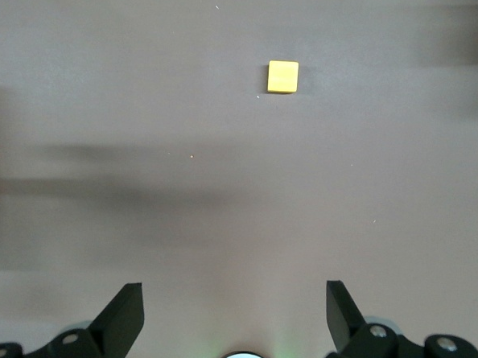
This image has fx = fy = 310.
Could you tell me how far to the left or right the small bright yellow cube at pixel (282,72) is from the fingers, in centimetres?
6.1 cm to the right

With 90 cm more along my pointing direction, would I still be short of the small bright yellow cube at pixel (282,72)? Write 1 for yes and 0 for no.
0

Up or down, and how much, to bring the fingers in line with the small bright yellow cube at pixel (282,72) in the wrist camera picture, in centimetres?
18.8 cm up

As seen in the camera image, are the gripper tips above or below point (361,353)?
above

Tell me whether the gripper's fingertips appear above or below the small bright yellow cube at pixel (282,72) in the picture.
below

